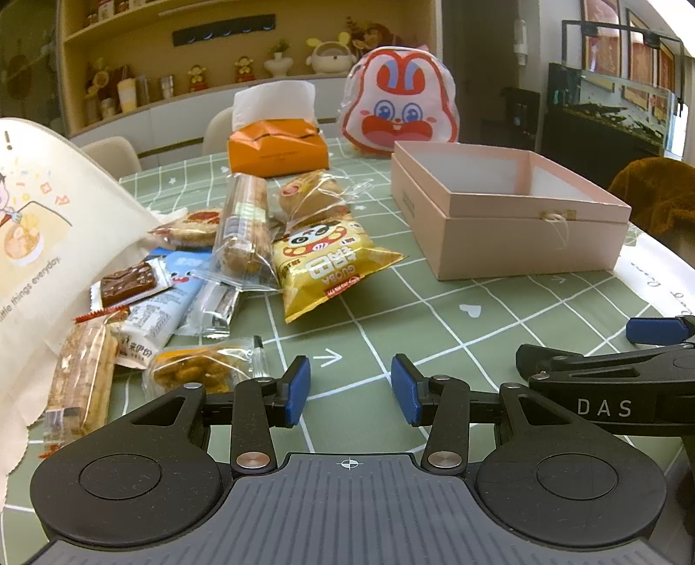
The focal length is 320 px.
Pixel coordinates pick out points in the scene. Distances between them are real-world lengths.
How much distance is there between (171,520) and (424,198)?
255 mm

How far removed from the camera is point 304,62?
49.47 inches

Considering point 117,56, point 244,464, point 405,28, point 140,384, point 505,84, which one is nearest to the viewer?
point 244,464

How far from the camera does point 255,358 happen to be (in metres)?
0.168

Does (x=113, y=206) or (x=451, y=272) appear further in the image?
(x=113, y=206)

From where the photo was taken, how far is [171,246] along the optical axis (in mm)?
284

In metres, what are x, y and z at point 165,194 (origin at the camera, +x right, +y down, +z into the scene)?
(-0.300, -0.151, 0.459)

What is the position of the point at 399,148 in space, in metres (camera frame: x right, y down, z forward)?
(0.056, -0.149, 0.326)

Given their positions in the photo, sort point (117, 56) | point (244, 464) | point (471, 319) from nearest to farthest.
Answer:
point (244, 464)
point (471, 319)
point (117, 56)

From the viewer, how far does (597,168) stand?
1.474 metres

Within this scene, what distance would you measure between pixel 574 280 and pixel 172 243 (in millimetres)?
369

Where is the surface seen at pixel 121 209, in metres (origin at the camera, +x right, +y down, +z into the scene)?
(-0.228, -0.078, 0.264)

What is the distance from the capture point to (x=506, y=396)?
0.084 metres

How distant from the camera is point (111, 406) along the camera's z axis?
0.142 m

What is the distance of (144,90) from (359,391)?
5.139 ft

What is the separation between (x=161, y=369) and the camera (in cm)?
14.6

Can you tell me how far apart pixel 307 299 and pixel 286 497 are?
15.2cm

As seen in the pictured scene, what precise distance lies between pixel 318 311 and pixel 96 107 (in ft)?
5.300

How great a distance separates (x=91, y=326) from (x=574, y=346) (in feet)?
0.997

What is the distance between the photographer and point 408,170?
0.971 ft

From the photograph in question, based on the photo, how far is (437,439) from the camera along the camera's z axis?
0.068 m

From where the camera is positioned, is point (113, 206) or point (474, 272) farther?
point (113, 206)

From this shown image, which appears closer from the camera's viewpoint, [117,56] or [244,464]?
[244,464]
